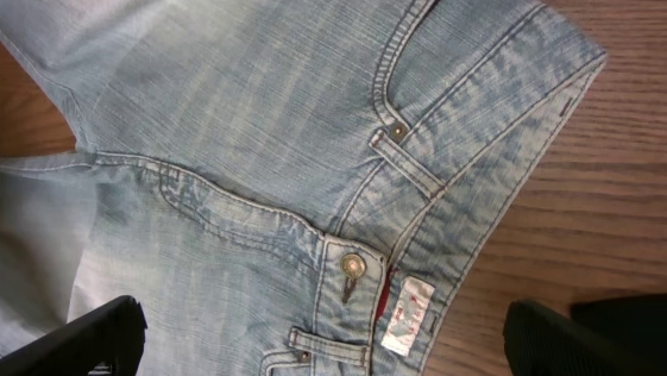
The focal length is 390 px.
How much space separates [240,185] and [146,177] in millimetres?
89

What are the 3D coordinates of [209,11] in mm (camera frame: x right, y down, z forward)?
(-94, -135, 287)

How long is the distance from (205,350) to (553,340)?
285 millimetres

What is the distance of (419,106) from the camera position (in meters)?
0.240

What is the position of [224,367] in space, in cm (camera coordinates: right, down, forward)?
(-8.5, 13.9, 30.0)

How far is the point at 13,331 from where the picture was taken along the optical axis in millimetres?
327

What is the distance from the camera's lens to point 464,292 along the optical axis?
0.780ft

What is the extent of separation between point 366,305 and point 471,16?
192mm

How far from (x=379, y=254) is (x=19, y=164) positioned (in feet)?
1.207

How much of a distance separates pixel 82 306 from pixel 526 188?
361 mm

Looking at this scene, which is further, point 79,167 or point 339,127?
point 79,167

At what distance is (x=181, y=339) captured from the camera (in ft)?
1.013

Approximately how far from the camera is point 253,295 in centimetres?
28.9

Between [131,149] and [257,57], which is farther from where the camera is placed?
[131,149]

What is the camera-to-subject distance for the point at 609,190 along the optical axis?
20.9 centimetres

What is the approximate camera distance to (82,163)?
338 mm

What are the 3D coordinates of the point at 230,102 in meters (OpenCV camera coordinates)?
(-0.078, -0.064, 0.286)

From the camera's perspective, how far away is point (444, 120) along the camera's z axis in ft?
0.773

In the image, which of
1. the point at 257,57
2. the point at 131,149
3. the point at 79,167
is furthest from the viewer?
the point at 79,167

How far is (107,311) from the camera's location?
0.081 meters

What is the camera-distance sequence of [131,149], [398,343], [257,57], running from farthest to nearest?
[131,149], [257,57], [398,343]

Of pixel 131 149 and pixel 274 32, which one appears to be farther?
pixel 131 149

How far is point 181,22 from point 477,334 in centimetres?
30.8
